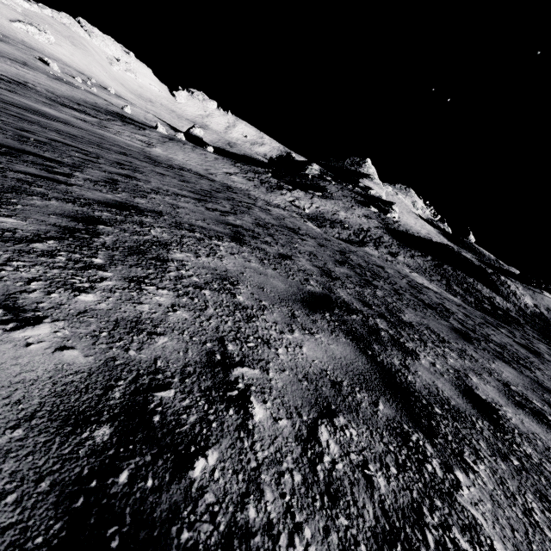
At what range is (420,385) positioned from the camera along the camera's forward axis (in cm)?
249

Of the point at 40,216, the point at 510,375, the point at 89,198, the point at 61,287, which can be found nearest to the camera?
the point at 61,287

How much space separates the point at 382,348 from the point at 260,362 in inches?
74.4

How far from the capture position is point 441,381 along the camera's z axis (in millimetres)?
2777

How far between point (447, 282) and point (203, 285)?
26.7 m

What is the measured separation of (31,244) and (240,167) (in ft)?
121

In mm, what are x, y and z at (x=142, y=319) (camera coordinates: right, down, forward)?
(-720, 240, 1490)

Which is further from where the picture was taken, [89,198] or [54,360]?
[89,198]

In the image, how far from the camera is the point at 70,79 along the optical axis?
53906mm

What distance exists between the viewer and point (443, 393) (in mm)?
2537

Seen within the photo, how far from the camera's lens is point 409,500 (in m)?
1.16

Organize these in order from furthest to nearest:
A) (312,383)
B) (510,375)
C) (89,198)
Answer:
(510,375) > (89,198) > (312,383)

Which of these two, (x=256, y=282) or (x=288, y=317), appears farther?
(x=256, y=282)

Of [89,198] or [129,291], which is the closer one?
[129,291]

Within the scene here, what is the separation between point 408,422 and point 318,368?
65 centimetres

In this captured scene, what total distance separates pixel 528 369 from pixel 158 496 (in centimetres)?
698

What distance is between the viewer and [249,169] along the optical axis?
3731cm

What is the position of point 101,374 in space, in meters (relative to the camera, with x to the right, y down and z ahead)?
(-0.66, 0.38, 1.04)

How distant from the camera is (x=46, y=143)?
7000 millimetres

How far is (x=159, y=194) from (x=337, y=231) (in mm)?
22584

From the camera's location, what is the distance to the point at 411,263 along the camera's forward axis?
26.3 metres

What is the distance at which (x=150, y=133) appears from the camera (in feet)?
103

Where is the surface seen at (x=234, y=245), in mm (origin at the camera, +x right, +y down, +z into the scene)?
(-705, -512, 4750)
